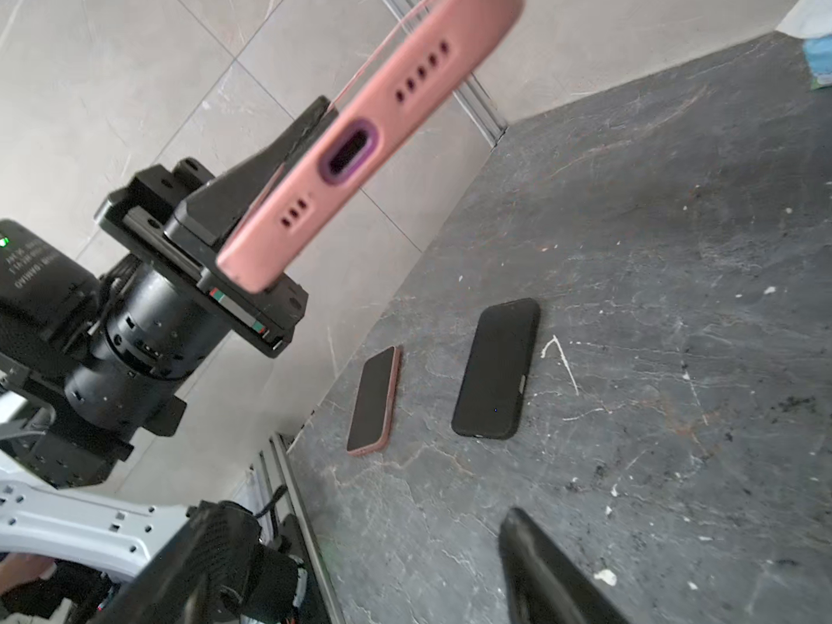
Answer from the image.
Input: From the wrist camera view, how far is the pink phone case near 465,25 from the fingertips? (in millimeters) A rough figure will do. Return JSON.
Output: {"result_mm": 97}
